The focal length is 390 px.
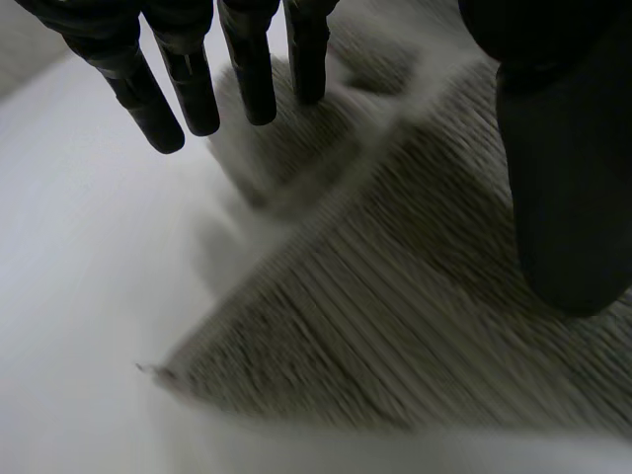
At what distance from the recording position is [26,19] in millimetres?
507

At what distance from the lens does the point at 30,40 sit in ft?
1.700

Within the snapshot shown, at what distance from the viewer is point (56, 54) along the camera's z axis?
0.541 meters
